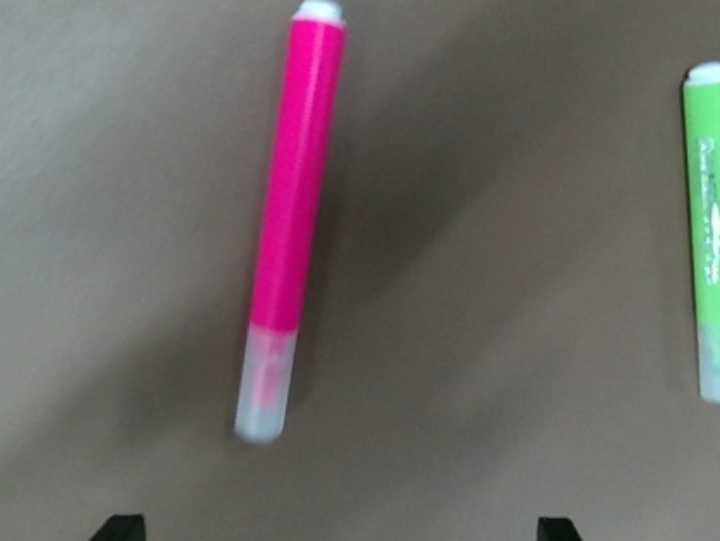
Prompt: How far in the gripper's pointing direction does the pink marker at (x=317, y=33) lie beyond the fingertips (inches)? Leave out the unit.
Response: 1.5

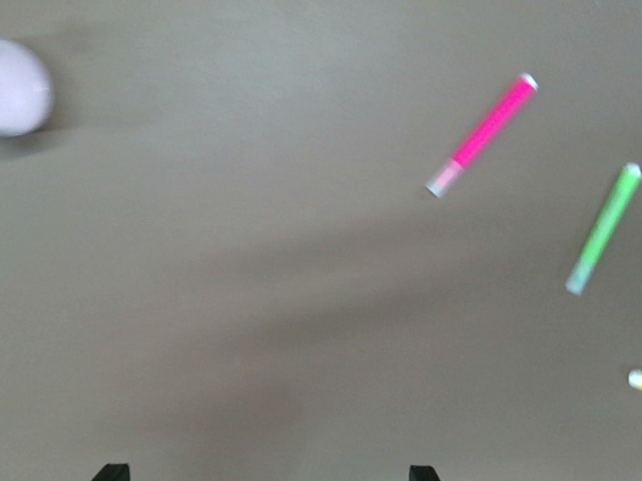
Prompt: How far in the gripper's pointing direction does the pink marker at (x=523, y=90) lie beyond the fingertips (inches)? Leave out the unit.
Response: 11.5

